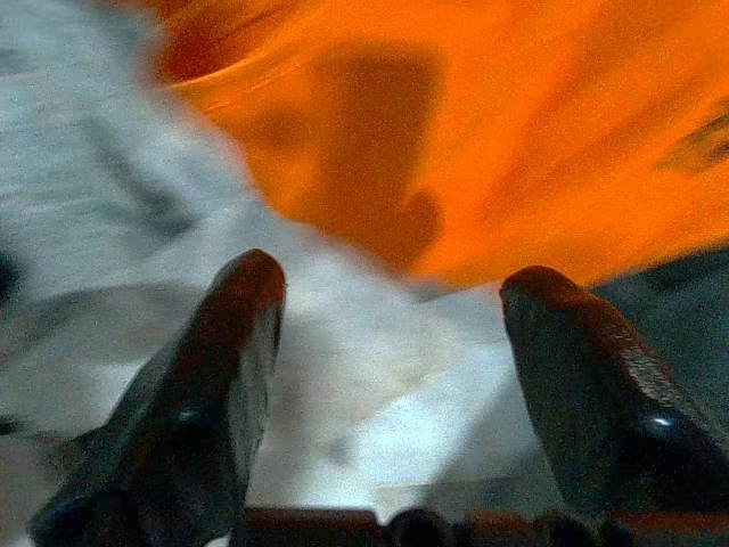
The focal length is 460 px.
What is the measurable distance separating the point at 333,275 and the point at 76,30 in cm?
63.7

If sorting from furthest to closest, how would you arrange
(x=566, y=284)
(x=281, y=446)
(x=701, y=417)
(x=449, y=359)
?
(x=449, y=359)
(x=281, y=446)
(x=566, y=284)
(x=701, y=417)

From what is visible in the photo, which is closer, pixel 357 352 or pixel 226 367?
pixel 226 367

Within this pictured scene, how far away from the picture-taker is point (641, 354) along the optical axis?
6.7 cm

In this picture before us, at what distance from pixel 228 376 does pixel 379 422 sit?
0.685m

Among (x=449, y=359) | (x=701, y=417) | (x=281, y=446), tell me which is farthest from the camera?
(x=449, y=359)

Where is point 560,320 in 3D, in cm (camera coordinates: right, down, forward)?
(3.3, 0.8, 7.7)

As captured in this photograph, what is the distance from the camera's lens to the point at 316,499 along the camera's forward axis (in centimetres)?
64.8

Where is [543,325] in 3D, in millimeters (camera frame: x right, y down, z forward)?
(32, 10, 83)

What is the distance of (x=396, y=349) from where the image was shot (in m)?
0.761

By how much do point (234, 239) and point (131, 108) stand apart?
30.1 cm

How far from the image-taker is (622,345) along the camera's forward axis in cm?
6.8

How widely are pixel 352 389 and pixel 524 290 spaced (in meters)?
0.648

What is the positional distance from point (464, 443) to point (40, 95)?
0.896 meters

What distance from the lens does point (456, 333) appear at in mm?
807

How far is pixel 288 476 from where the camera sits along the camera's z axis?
2.119 feet

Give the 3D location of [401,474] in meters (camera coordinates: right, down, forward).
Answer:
(0.057, 0.305, 0.698)

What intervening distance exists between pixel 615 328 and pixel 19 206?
0.782 metres

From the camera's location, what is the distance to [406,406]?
0.734 m

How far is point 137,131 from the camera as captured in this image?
2.489 feet

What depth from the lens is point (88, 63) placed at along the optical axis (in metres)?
0.801

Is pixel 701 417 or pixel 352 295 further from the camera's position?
pixel 352 295
